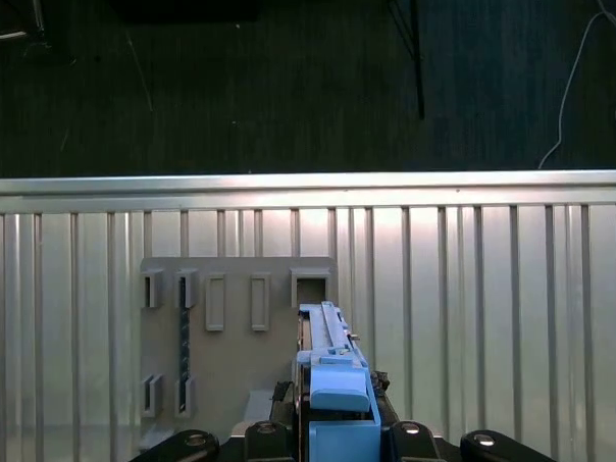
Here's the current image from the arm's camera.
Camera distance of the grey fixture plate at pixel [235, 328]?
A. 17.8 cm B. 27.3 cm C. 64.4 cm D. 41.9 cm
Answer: D
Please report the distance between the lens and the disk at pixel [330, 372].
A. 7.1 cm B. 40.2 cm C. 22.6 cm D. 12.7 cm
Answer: D
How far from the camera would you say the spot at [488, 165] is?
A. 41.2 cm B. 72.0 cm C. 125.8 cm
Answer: C
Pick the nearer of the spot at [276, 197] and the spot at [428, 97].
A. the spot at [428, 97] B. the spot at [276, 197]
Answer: B
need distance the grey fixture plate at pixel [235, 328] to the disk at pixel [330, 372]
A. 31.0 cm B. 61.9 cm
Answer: A
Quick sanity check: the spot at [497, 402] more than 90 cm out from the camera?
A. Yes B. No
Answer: B
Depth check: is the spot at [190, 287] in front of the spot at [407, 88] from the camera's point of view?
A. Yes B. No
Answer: A
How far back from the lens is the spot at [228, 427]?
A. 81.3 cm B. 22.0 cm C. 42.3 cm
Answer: C
